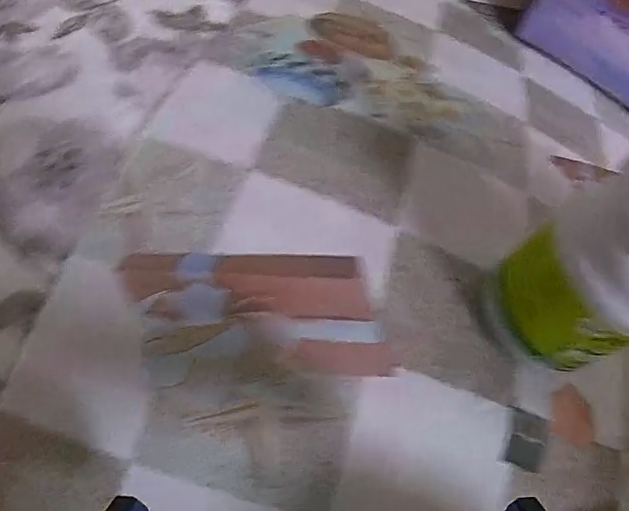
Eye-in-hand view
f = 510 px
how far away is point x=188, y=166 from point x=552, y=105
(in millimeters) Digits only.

252

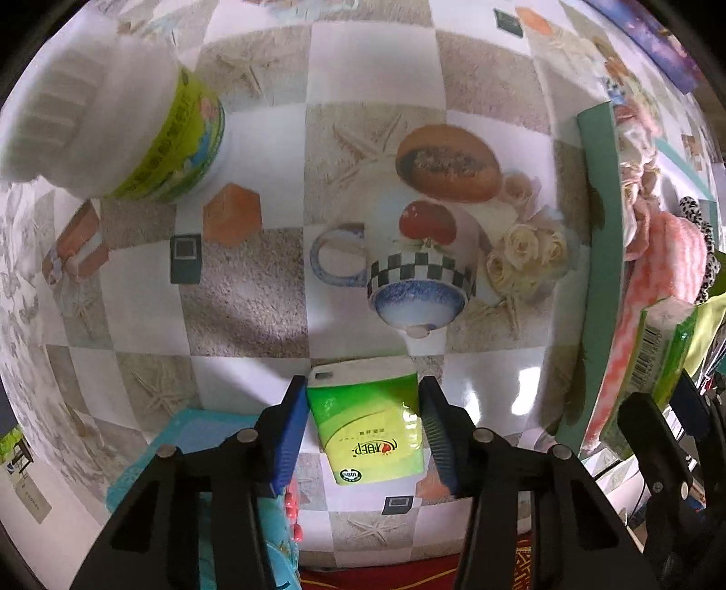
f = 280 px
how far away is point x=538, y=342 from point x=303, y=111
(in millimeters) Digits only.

172

